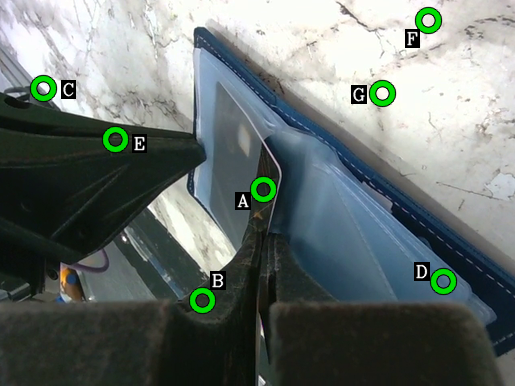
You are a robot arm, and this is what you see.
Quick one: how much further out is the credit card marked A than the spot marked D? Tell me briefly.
Roughly 4.5 cm.
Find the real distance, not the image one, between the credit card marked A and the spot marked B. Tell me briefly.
Around 7.1 cm, point to point.
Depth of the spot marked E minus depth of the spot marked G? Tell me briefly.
6.0 cm farther.
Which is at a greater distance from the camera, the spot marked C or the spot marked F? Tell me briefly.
It would be the spot marked C.
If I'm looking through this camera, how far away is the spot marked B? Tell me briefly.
Roughly 7.7 cm.
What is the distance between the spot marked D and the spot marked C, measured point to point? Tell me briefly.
Roughly 49.6 cm in a straight line.
